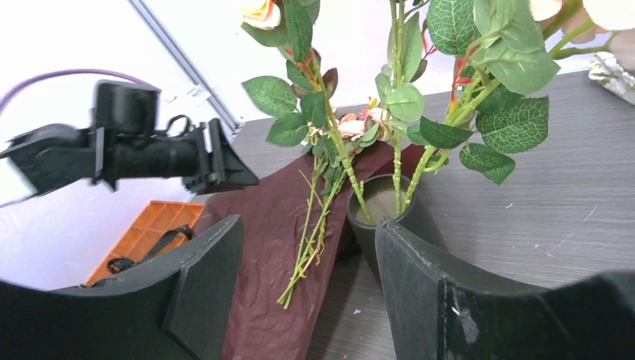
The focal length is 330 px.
Input: Across the image, toward the vase at column 415, row 219, which way does the dark red wrapping paper at column 269, row 330 need to go? Left or right?
Output: Right
Input: With respect to the camera, is the dark red wrapping paper at column 269, row 330 moved farther or closer when it's brought to the vase at column 415, row 219?
Output: Closer
Input: Please state whether the vase at column 415, row 219 is down or up from the dark red wrapping paper at column 269, row 330 in the image frame.
Output: Up
